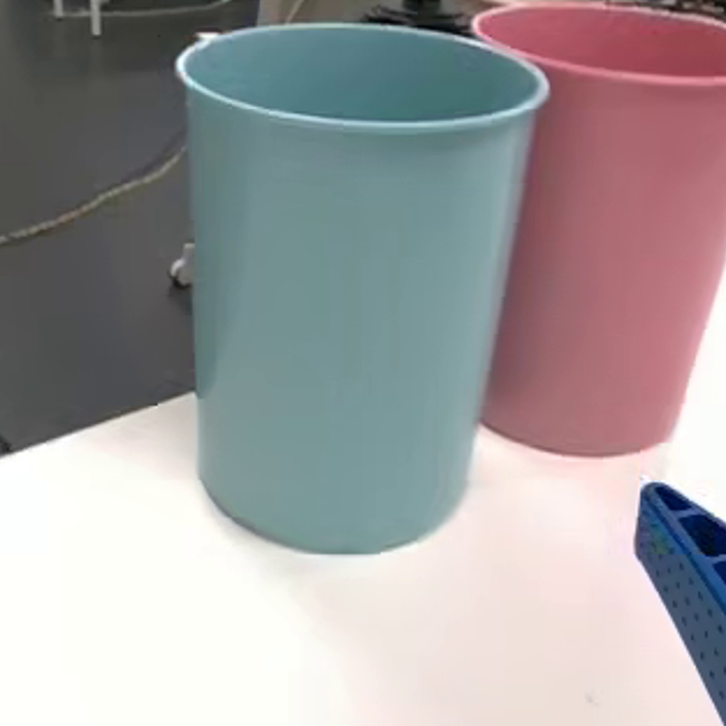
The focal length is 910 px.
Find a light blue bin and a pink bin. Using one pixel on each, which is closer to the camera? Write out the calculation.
Light blue bin: pixel (353, 291), depth ≈ 37.3 cm
Pink bin: pixel (634, 212), depth ≈ 44.3 cm
Depths: 37.3 < 44.3
Answer: light blue bin
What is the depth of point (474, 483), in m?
0.497
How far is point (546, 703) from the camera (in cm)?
37.5
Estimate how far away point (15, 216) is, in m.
2.790
